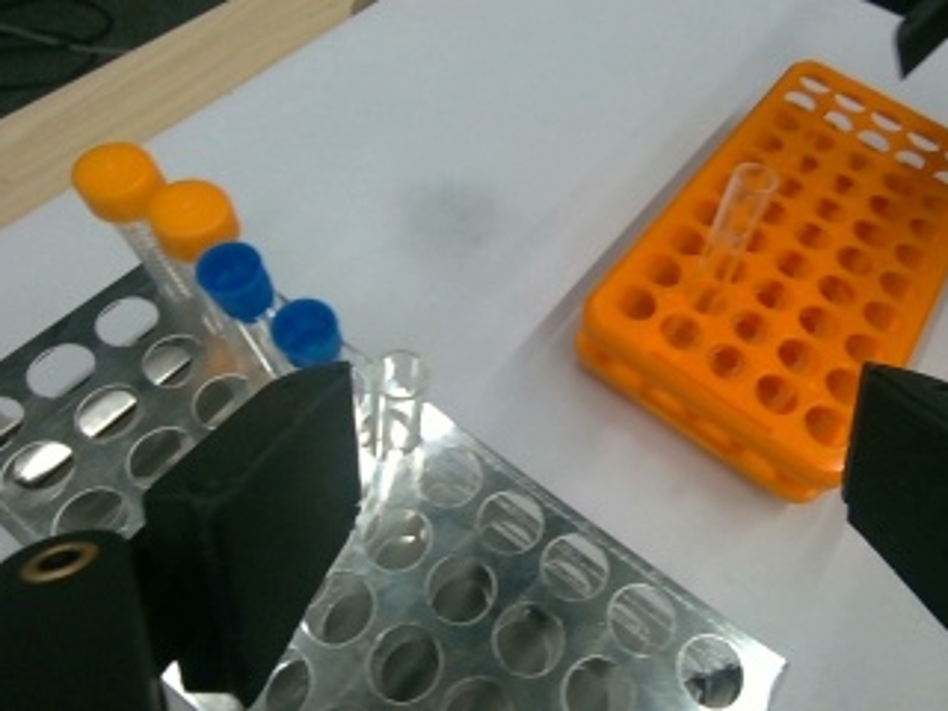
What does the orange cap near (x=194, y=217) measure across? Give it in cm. 2.0 centimetres
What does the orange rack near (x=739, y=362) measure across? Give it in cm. 12.3 centimetres
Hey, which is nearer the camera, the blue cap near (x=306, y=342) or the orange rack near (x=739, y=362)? the blue cap
